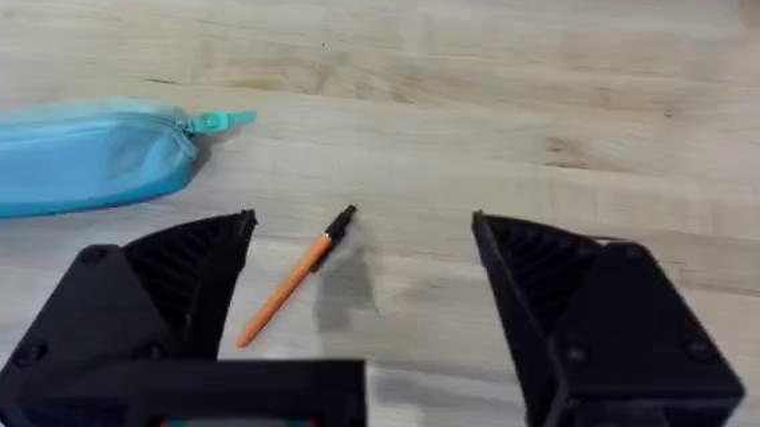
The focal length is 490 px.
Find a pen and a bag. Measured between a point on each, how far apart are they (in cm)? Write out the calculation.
Pen: at (333, 233), depth ≈ 40.7 cm
Bag: at (60, 157), depth ≈ 36.2 cm
Gap across the image ≈ 20.9 cm
Depth gap = 40.7 - 36.2 = 4.5 cm
Straight-line distance = √(gap across the image² + depth gap²) = √(20.9² + 4.5²) = 21.4 cm
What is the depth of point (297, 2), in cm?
47.1
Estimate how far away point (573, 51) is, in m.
0.445
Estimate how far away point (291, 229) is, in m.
0.418
